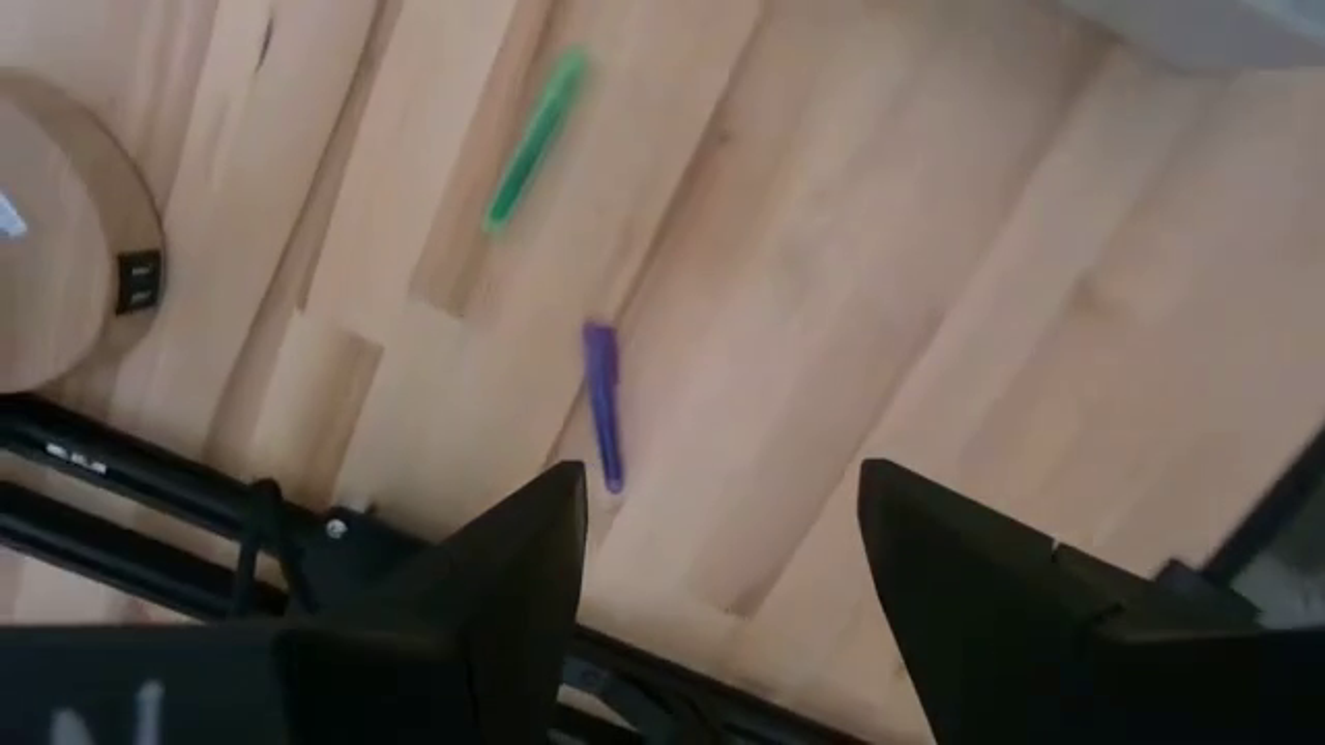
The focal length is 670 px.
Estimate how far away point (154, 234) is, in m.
0.299
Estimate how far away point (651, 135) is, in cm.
29.0
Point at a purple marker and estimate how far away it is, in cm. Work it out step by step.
Position in the image: (603, 404)
Endpoints: (599, 323), (608, 490)
Span in the image = sqrt((608 - 599)^2 + (490 - 323)^2) = 167 px
Physical span ≈ 8.4 cm
Distance = focal length * physical span / span in the image = 670 * 8.4 / 167 = 33.7 cm
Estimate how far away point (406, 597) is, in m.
0.062
